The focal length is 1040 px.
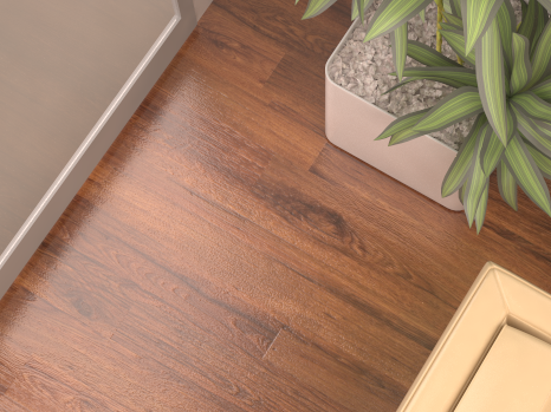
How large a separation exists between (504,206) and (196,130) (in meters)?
0.80

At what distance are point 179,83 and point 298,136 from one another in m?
0.34

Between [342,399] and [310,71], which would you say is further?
[310,71]

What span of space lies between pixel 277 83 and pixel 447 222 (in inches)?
22.6

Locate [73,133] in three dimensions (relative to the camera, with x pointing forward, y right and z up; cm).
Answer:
(251, -46, 16)

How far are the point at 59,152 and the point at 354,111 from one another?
686 millimetres

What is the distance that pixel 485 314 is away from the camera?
170 centimetres

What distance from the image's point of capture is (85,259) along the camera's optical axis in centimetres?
262

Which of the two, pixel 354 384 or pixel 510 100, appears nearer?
pixel 510 100

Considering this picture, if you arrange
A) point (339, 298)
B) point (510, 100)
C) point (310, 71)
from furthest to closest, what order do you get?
point (310, 71) > point (339, 298) > point (510, 100)

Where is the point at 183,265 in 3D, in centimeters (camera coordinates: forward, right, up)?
(260, -22, -15)

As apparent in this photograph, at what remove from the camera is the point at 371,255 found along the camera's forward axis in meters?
2.59

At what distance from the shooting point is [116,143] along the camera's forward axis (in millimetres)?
2737

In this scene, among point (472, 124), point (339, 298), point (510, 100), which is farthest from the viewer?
point (339, 298)

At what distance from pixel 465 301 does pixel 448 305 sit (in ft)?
2.70

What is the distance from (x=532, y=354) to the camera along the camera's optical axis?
5.37 feet

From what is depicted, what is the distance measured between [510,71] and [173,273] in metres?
0.97

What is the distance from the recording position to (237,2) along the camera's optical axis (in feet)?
9.44

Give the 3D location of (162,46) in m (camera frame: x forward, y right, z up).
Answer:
(2.70, -0.27, 0.39)

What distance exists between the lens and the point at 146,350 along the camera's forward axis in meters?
2.52

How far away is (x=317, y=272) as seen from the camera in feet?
8.47

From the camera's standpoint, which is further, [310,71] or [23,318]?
[310,71]

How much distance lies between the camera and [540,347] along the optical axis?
1643 millimetres
